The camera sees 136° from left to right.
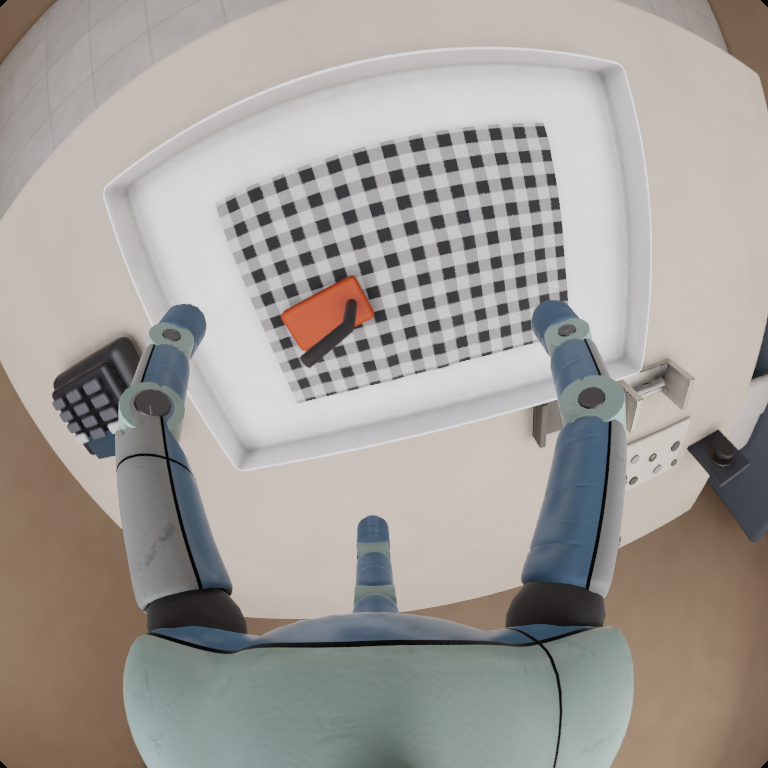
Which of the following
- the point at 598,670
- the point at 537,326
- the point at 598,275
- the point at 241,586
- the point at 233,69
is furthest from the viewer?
the point at 241,586

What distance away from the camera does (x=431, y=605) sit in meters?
0.794

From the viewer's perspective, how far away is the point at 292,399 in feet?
1.321

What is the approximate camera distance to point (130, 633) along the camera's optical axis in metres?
1.233

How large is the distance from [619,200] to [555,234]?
114 mm

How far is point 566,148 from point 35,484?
2.482m

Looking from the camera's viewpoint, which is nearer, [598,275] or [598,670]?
[598,670]

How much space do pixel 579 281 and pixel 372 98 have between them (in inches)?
12.27

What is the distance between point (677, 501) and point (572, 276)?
0.895 meters

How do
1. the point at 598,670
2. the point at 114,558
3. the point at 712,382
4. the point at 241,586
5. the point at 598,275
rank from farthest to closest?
the point at 114,558 > the point at 241,586 > the point at 712,382 > the point at 598,275 > the point at 598,670

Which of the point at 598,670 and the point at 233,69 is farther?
the point at 233,69

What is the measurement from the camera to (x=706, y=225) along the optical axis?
0.916 feet

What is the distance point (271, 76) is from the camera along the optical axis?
210 mm

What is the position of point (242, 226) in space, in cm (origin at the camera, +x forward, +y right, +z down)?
(28.8, -14.7, -16.4)

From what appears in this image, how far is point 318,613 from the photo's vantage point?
0.808 meters

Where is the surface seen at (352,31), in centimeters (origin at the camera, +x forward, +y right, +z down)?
(18.7, -3.2, -35.9)

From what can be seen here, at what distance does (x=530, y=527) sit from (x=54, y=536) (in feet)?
7.728

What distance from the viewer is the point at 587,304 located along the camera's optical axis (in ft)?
1.145

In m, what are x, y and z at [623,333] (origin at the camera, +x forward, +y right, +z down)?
(0.369, 0.339, -0.072)

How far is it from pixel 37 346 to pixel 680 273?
1.064m

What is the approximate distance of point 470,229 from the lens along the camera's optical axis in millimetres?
300

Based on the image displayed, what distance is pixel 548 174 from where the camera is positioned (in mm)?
266

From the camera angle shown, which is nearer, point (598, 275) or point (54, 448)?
point (598, 275)
